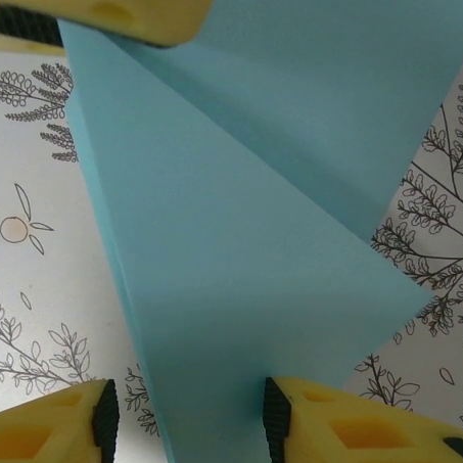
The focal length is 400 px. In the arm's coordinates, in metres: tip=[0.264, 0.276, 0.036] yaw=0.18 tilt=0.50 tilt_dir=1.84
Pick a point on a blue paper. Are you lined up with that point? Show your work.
Blue paper: at (246, 286)
Where the gripper would land: (194, 377)
Error right in the image ≈ 0.016 m
Error up in the image ≈ 0.025 m
Image right, in the arm's axes = (cos(yaw), sin(yaw)) = (cos(0.18), sin(0.18)) = (0.984, 0.179)
Image up, in the arm's axes = (-sin(yaw), cos(yaw)) = (-0.179, 0.984)
Move = error right × image right + error up × image up = 0.016 × (0.984, 0.179) + 0.025 × (-0.179, 0.984) = (0.011, 0.027) m
New position = tip + move = (0.264, 0.276) + (0.011, 0.027) = (0.275, 0.303) m
Distance to move = √(0.011² + 0.027²) = 0.029 m
Lined up (within 0.02 m)? 0.029 ≥ 0.02, so no
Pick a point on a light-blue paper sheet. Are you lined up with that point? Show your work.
Light-blue paper sheet: at (246, 152)
Where the gripper would land: (194, 377)
Error right in the image ≈ 0.016 m
Error up in the image ≈ 0.060 m
Image right, in the arm's axes = (cos(yaw), sin(yaw)) = (cos(0.18), sin(0.18)) = (0.984, 0.179)
Image up, in the arm's axes = (-sin(yaw), cos(yaw)) = (-0.179, 0.984)
Move = error right × image right + error up × image up = 0.016 × (0.984, 0.179) + 0.060 × (-0.179, 0.984) = (0.005, 0.062) m
New position = tip + move = (0.264, 0.276) + (0.005, 0.062) = (0.269, 0.338) m
Distance to move = √(0.005² + 0.062²) = 0.062 m
Lined up (within 0.02 m)? 0.062 ≥ 0.02, so no
